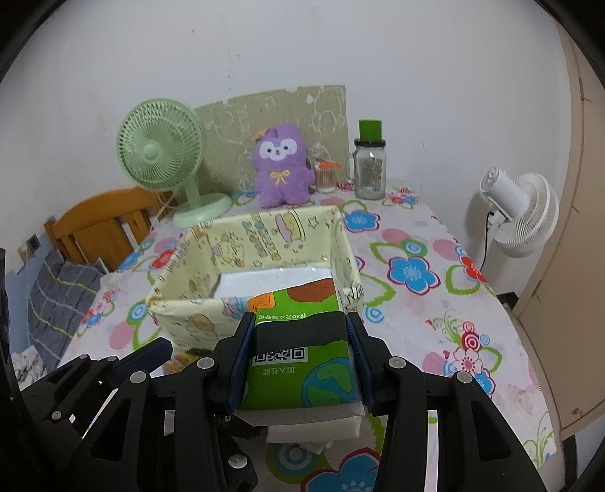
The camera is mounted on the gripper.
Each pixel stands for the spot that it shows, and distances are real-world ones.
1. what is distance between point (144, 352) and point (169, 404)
0.077 m
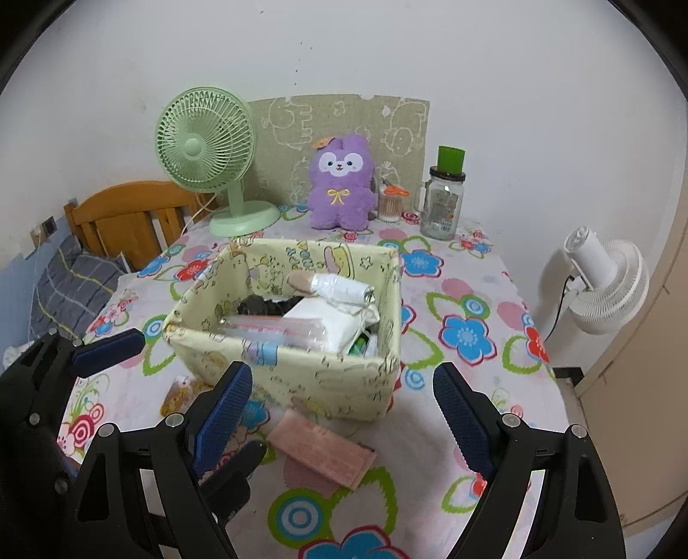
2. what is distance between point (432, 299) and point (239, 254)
0.263 m
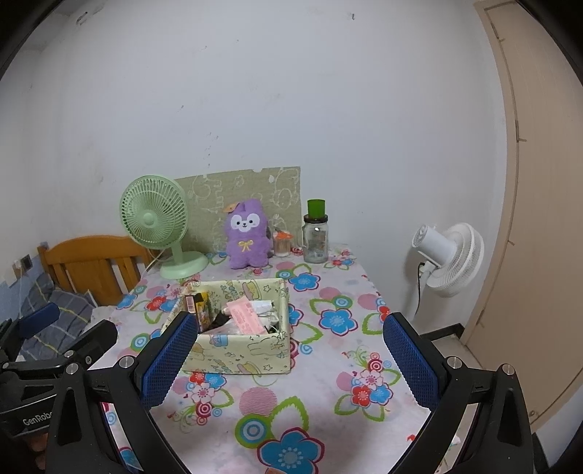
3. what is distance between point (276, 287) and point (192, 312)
0.164 m
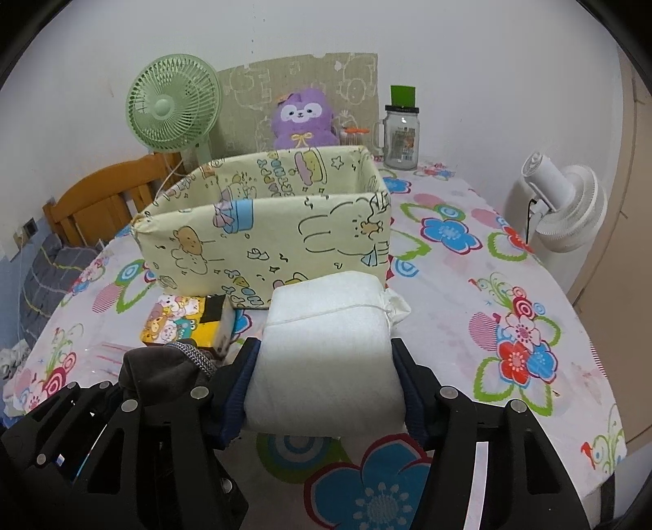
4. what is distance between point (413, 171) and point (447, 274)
0.338 m
